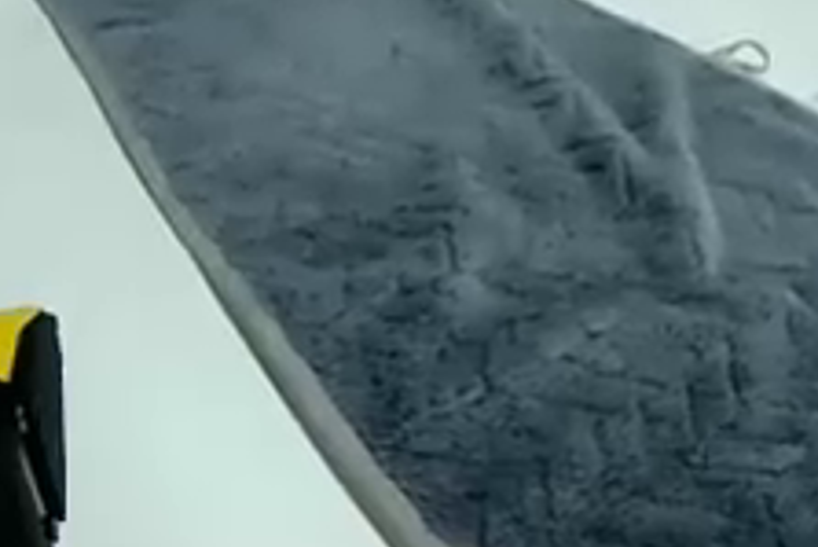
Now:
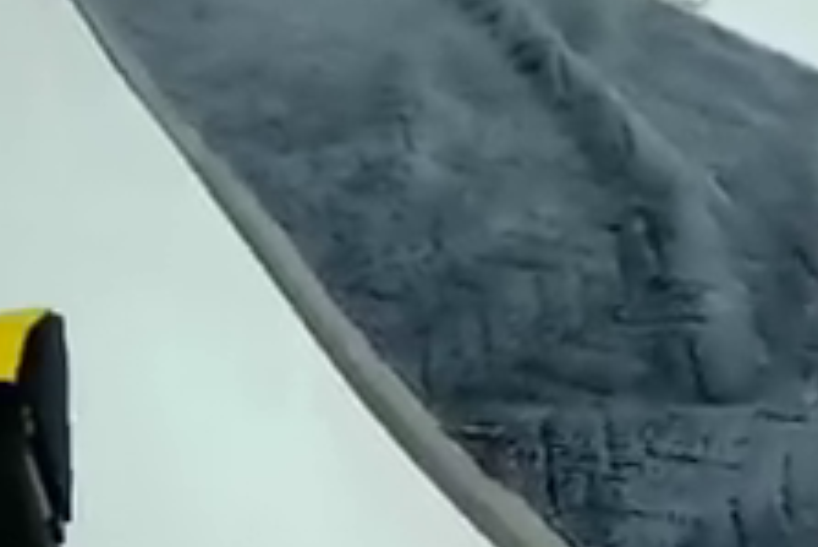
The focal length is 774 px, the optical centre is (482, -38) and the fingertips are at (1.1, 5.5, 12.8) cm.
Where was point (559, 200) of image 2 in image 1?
[620, 318]
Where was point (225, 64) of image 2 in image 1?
[245, 157]
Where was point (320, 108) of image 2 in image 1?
[354, 214]
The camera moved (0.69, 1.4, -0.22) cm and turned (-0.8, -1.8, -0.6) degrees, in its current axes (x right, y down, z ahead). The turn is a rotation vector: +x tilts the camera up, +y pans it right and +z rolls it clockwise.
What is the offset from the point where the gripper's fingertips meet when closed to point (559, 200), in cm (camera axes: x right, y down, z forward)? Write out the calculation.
Same point in image 1: (620, 318)
Lens distortion: too large to triangulate
Depth by eye ≈ 26.8 cm
Right of the camera ≈ 2.8 cm
Down from the camera ≈ 8.5 cm
Offset = (right, down, depth) − fingertips = (2.8, 8.5, 26.8) − (1.1, 5.5, 12.8) = (1.7, 3.0, 14.0) cm
Between the fingers? no
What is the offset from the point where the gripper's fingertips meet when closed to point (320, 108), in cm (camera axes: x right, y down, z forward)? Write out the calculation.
Same point in image 1: (354, 214)
Lens distortion: too large to triangulate
Depth by eye ≈ 30.3 cm
Right of the camera ≈ -6.5 cm
Down from the camera ≈ 5.9 cm
Offset = (right, down, depth) − fingertips = (-6.5, 5.9, 30.3) − (1.1, 5.5, 12.8) = (-7.6, 0.4, 17.5) cm
Between the fingers? no
